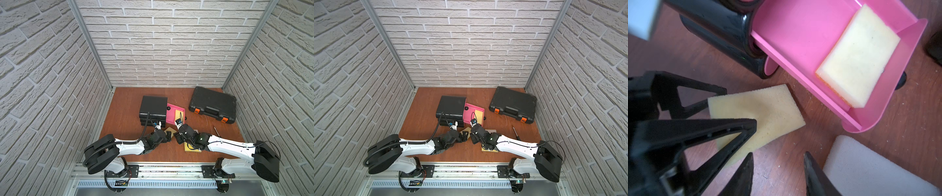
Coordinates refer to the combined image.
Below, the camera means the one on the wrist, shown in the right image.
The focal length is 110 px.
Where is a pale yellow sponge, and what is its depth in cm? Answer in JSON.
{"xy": [861, 56], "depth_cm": 14.3}
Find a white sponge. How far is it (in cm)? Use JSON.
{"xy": [866, 163], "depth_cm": 14.0}
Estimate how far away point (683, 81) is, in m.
0.157
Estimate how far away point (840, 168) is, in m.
0.139
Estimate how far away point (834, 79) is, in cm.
13.7
